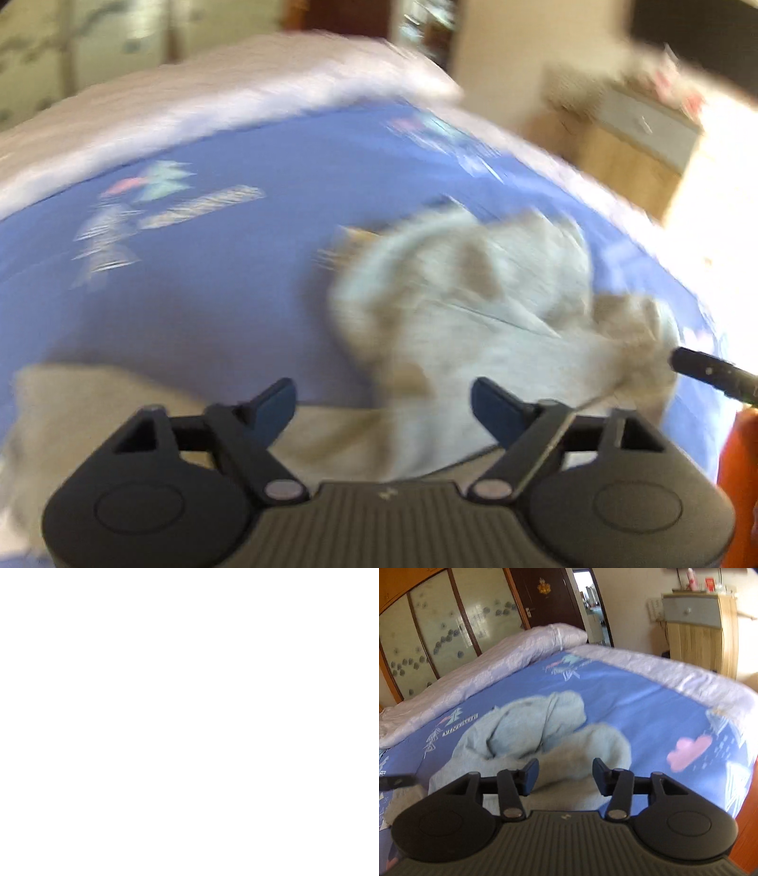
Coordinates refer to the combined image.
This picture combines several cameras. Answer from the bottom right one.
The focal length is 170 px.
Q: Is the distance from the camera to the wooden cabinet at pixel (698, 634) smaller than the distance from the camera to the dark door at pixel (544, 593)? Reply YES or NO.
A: YES
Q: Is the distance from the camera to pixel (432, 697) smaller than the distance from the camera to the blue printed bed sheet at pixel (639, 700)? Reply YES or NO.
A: NO
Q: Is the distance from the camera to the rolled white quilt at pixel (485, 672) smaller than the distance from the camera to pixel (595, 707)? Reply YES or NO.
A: NO
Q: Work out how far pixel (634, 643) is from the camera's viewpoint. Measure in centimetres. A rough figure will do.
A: 159 centimetres
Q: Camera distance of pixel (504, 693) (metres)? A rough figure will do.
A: 0.63 metres
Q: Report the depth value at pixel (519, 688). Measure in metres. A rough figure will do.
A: 0.62 metres
